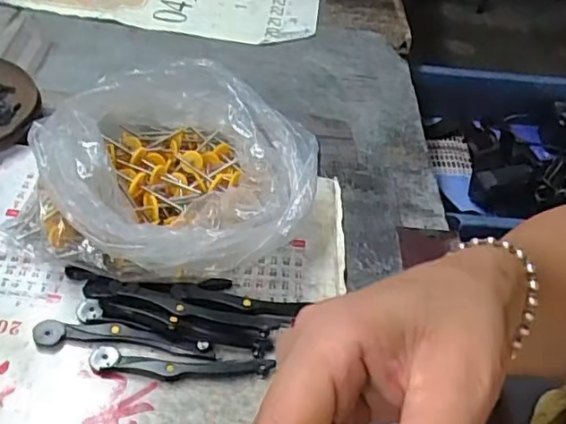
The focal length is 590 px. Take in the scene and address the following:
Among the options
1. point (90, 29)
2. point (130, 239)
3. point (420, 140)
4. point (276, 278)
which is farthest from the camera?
point (90, 29)

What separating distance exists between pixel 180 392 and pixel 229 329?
4.9 centimetres

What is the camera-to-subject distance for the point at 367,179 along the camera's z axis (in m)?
0.500

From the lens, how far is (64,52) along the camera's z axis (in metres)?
0.578

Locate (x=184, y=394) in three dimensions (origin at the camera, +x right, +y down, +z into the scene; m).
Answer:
(-0.059, 0.109, 0.349)

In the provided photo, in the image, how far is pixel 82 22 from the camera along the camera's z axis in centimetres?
61.8

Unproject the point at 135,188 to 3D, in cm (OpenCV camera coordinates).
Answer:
(-10.3, -1.7, 40.4)

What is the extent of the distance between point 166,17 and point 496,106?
18.34 inches

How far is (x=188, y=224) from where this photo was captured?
38.6 centimetres

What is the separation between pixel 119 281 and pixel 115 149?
112mm

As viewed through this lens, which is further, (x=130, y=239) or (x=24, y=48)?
(x=24, y=48)

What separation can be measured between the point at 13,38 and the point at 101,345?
381mm

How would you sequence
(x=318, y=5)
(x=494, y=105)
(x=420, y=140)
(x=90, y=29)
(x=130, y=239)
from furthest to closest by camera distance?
1. (x=494, y=105)
2. (x=318, y=5)
3. (x=90, y=29)
4. (x=420, y=140)
5. (x=130, y=239)

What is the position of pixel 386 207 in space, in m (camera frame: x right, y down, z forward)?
(0.083, -0.004, 0.479)

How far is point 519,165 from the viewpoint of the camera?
74.1cm

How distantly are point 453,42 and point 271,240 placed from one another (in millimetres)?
2027

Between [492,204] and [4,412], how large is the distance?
576 millimetres

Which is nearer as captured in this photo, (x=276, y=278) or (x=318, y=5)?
(x=276, y=278)

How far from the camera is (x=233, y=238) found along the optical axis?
0.370 metres

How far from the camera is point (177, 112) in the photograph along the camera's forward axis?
449mm

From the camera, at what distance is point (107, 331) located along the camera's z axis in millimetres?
364

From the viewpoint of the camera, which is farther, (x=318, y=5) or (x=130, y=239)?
(x=318, y=5)

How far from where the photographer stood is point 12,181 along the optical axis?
1.465 feet
